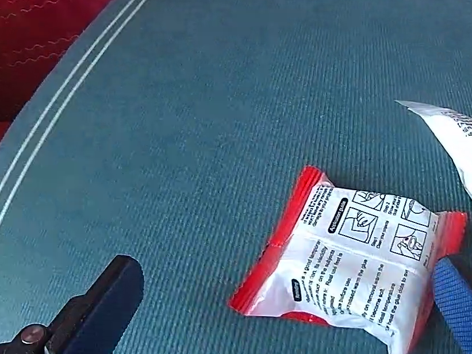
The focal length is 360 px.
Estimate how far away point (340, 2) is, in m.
0.269
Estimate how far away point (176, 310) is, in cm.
12.6
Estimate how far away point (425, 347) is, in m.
0.113
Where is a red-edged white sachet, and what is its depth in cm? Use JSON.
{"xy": [345, 262], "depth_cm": 11.0}
